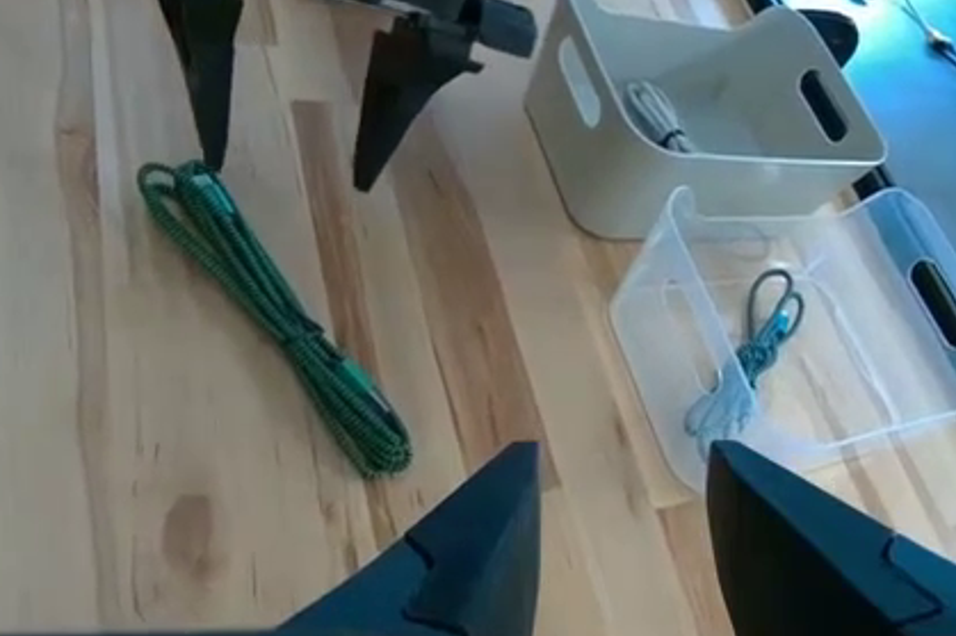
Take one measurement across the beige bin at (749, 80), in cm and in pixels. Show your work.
Physical span ≈ 22.2 cm
Opposite edges: (527, 90), (881, 158)
Span in the image = √((881 - 527)² + (158 - 90)²) = 360 px
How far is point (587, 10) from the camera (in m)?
0.436
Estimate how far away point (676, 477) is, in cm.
37.0
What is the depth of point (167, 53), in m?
0.371
